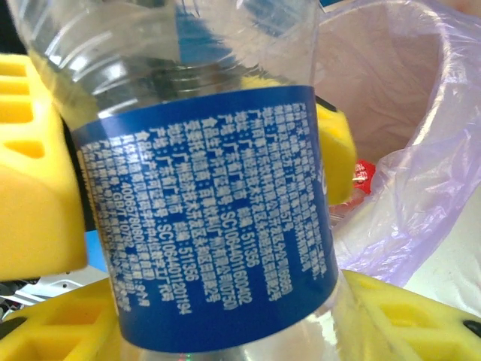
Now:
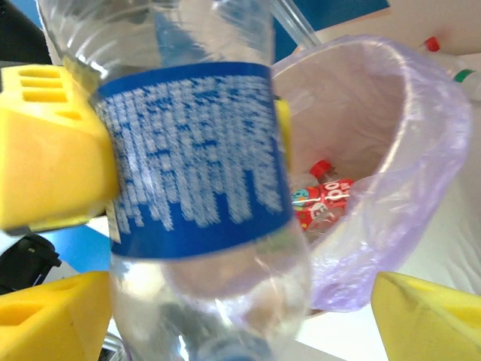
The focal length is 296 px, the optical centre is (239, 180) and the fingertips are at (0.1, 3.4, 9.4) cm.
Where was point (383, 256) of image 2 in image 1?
[417, 243]
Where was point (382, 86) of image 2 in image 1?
[407, 54]
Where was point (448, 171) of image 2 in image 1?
out of view
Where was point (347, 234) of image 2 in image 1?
[374, 217]
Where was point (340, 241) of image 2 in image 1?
[365, 225]
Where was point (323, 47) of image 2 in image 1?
[339, 11]
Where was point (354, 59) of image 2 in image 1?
[375, 22]
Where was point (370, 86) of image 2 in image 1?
[392, 55]
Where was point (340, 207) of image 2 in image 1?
[359, 188]
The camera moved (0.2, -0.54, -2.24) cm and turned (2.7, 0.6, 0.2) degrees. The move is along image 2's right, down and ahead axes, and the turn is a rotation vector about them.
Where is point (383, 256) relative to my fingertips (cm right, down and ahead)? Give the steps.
Match in image 1: (417, 243)
Lens distortion: small
Corrected for the turn = (417, 243) rotated by (-2.7, -0.6, -0.2) degrees = (415, 257)
Parallax in x = 415 - 383 = 32 px
Pixels from centre = 415 - 239 = 176 px
Depth = (focal length * move right - pixels from centre * move ahead) / parallax = (296 * 0.2 - 176 * (-2.24)) / 32 = (59.2 - (-394.24)) / 32 = 453.44 / 32 = 14.2 cm
Right of the camera = (x - centre x) * depth / focal length = (383 - 239) * 14.2 / 296 = 6.9 cm
Down from the camera = (y - centre y) * depth / focal length = (256 - 180) * 14.2 / 296 = 3.6 cm
Offset = (right, down, depth) - fingertips = (6.9, 3.6, 14.2) - (0.1, 3.4, 9.4) = (6.8, 0.2, 4.8) cm
Between the fingers? no
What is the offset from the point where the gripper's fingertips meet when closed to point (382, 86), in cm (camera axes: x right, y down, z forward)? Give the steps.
Match in image 1: (407, 54)
Lens distortion: small
Corrected for the turn = (407, 54) rotated by (-2.7, -0.6, -0.2) degrees = (399, 70)
Parallax in x = 399 - 382 = 17 px
Pixels from centre = 399 - 239 = 160 px
Depth = (focal length * move right - pixels from centre * move ahead) / parallax = (296 * 0.2 - 160 * (-2.24)) / 17 = (59.2 - (-358.4)) / 17 = 417.6 / 17 = 24.6 cm
Right of the camera ~ 12.0 cm
Down from the camera ~ -7.8 cm
Offset = (right, down, depth) - fingertips = (12.0, -7.8, 24.6) - (0.1, 3.4, 9.4) = (11.9, -11.2, 15.2) cm
Between the fingers? no
